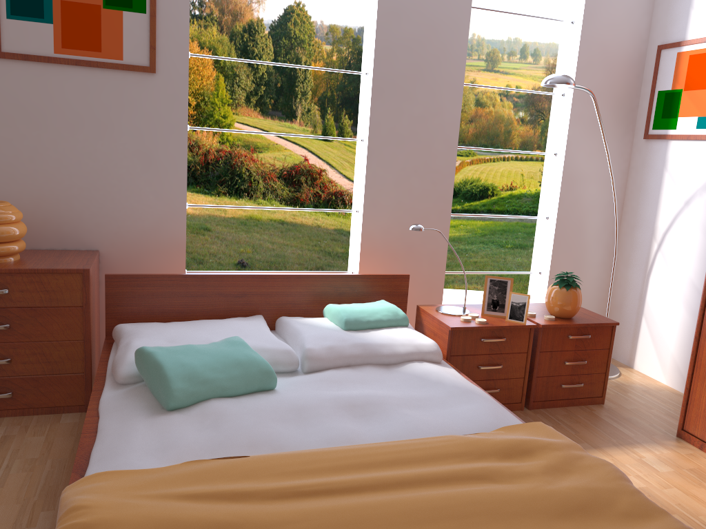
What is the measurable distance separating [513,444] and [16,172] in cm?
233

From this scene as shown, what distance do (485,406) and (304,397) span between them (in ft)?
2.08

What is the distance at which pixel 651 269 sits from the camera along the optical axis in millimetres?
3486

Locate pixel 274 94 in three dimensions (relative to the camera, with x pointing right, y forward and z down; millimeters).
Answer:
(-638, 4981, -1390)

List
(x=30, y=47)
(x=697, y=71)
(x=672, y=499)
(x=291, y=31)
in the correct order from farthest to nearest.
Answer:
(x=291, y=31)
(x=697, y=71)
(x=30, y=47)
(x=672, y=499)

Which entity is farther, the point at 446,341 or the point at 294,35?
the point at 294,35

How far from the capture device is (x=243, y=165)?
5.02 metres

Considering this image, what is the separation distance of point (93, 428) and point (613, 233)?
3.09 m

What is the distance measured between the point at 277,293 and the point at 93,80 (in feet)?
4.10

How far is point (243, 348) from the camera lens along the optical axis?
7.31 feet

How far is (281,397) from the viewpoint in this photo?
2083 mm

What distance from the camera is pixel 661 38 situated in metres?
3.42

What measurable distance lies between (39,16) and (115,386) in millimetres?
1623

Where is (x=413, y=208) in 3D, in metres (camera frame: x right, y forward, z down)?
(0.32, 3.28, -0.30)

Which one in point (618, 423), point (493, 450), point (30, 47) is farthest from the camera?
point (618, 423)

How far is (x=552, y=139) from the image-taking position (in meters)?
3.61

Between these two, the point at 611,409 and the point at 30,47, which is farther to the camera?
the point at 611,409

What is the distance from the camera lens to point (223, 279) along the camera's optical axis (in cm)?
280

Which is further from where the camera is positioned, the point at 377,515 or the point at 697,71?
the point at 697,71

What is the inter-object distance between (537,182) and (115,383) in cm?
418

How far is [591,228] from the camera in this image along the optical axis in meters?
3.66

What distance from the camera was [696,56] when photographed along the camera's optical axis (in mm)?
3188

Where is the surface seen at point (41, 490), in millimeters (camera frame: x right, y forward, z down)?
(-1023, 2004, 742)
